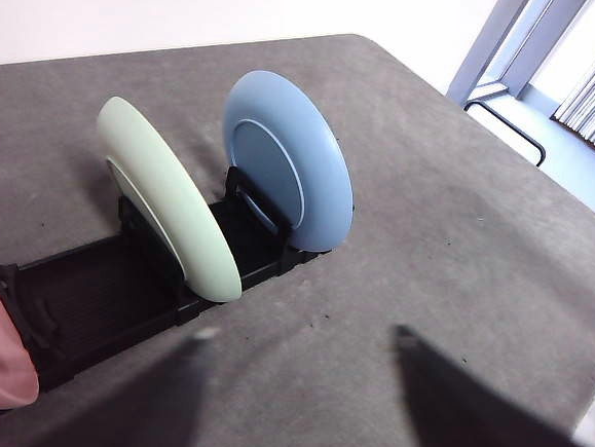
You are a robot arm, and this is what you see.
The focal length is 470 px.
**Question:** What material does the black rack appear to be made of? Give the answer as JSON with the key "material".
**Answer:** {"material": "plastic"}

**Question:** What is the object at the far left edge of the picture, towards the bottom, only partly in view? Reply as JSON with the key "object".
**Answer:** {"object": "pink plate"}

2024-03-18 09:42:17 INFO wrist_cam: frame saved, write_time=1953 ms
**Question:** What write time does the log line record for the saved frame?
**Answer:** The log line records a write time of 1953 ms.

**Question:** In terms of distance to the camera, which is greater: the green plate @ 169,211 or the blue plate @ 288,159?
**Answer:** Comparing the green plate @ 169,211 with the blue plate @ 288,159, the object at greater depth is the blue plate.

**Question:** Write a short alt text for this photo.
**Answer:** Pastel plates standing in a black rack

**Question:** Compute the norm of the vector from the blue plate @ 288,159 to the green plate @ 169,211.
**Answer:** As the crow flies, the blue plate @ 288,159 to the green plate @ 169,211 is 12.7 cm.

